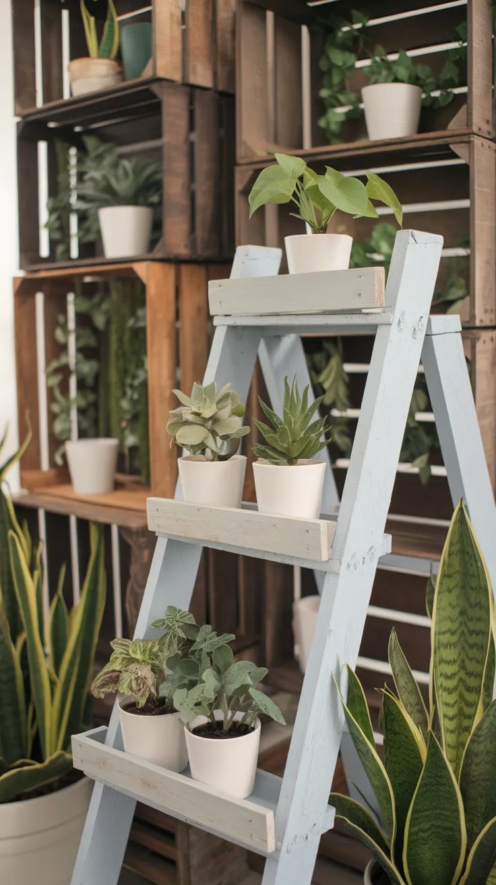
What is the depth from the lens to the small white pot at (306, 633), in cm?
191.6
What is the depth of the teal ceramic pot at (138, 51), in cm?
199.9
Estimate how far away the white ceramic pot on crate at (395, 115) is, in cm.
168.8
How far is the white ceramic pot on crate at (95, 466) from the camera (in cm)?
215.4
